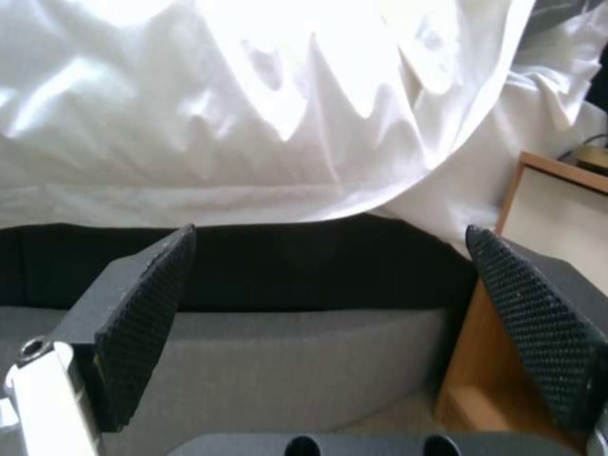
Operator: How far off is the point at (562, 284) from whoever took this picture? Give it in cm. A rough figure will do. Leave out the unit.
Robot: 8
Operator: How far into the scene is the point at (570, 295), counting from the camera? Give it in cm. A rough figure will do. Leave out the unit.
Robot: 8
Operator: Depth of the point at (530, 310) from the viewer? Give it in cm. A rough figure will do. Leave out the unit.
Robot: 9
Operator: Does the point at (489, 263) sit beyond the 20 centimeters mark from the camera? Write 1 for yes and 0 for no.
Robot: 0
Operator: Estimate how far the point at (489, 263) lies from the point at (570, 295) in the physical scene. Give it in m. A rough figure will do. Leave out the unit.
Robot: 0.03
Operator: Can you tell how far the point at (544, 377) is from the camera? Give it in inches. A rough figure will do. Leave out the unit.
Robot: 3
